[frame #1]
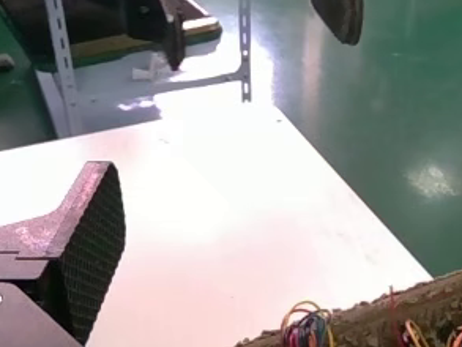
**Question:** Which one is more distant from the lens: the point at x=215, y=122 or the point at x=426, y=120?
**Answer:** the point at x=426, y=120

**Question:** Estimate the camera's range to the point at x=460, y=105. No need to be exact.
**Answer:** 2.4 meters

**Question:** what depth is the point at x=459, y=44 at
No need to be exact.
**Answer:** 2.8 meters

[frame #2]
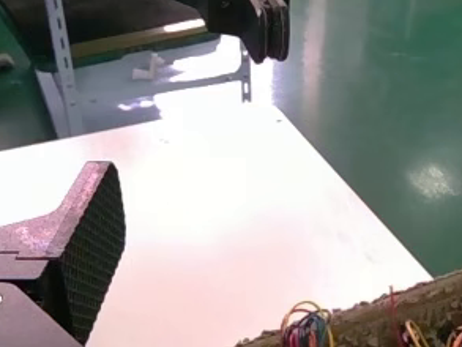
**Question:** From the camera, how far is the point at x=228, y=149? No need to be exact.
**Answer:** 1.1 meters

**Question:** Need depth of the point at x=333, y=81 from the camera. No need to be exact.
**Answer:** 2.6 meters

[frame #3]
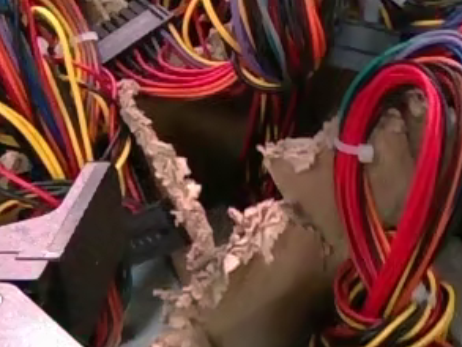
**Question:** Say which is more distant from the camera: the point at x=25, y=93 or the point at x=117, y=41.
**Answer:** the point at x=117, y=41

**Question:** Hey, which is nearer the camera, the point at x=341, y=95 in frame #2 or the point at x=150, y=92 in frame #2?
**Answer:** the point at x=150, y=92 in frame #2

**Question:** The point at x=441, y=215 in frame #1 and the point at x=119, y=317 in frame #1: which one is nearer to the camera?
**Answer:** the point at x=119, y=317 in frame #1

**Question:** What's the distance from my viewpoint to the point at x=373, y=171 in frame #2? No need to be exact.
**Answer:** 2.1 meters

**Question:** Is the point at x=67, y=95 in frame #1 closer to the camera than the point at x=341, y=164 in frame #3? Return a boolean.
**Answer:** false

